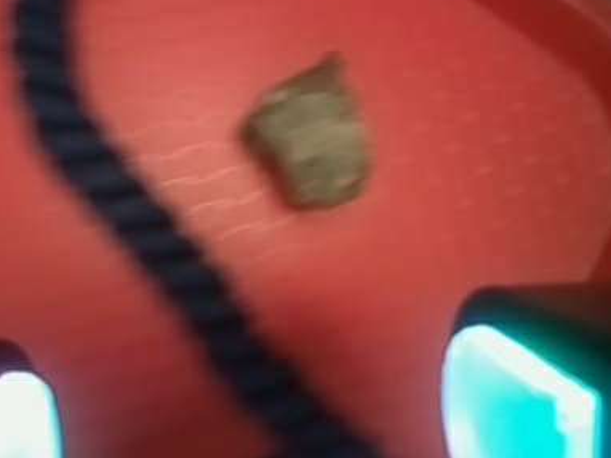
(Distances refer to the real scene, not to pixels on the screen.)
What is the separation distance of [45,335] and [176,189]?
0.169 feet

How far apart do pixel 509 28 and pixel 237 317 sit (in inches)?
4.76

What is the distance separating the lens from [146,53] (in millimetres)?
141

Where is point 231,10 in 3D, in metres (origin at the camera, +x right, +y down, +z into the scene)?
(-0.021, -0.063, 0.147)

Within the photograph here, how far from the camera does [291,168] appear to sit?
0.395 ft

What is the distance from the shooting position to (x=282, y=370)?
0.433 ft

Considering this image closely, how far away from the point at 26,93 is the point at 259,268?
0.077m

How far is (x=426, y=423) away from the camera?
15.4 cm

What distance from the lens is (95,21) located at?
0.138m

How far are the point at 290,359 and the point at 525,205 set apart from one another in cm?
8.5

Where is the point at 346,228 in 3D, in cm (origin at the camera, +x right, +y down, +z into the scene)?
(1.2, 0.0, 15.1)

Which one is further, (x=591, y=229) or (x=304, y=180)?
(x=591, y=229)

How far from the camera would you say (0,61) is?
0.440ft

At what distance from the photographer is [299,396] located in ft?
0.434

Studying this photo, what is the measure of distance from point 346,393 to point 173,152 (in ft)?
0.265

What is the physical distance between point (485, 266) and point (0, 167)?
0.140m

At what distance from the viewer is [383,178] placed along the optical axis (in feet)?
0.505

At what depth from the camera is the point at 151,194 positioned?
13.1 centimetres

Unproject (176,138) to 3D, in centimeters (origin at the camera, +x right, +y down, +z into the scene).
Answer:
(-3.5, -2.5, 14.2)
